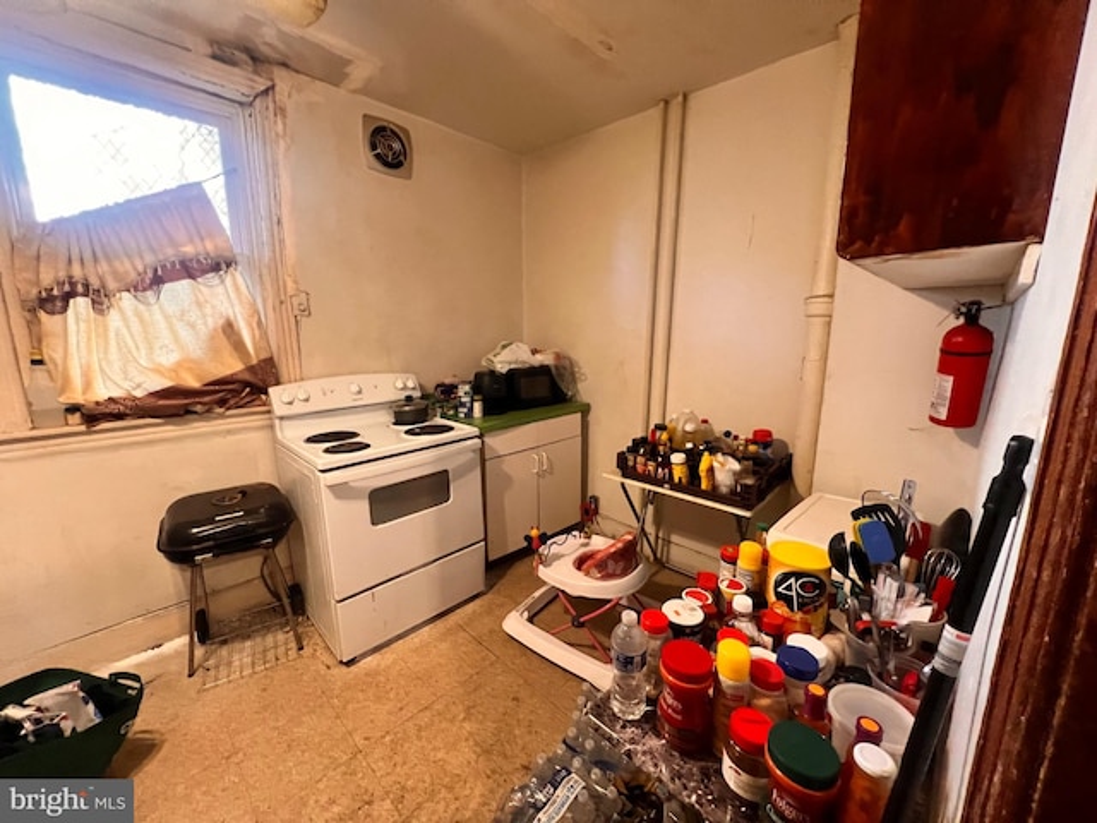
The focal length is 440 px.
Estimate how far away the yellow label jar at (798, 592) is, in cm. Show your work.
Edges: (799, 540), (799, 632)
True size ≈ 19.0 cm
Size in pixels = 632 - 540 = 92 px
Depth = focal length * true size / size in pixels = 440 * 19.0 / 92 = 90.9 cm
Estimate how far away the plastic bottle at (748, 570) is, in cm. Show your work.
Edges: (752, 540), (749, 592)
True size ≈ 12.0 cm
Size in pixels = sqrt((752 - 749)^2 + (592 - 540)^2) = 52 px
Depth = focal length * true size / size in pixels = 440 * 12.0 / 52 = 101.5 cm
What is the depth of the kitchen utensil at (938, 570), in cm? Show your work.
Edges: (932, 548), (932, 594)
True size ≈ 9.6 cm
Size in pixels = 594 - 548 = 46 px
Depth = focal length * true size / size in pixels = 440 * 9.6 / 46 = 91.8 cm
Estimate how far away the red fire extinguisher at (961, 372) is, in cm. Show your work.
Edges: (975, 299), (950, 428)
True size ≈ 34.5 cm
Size in pixels = sqrt((975 - 950)^2 + (428 - 299)^2) = 131 px
Depth = focal length * true size / size in pixels = 440 * 34.5 / 131 = 115.9 cm
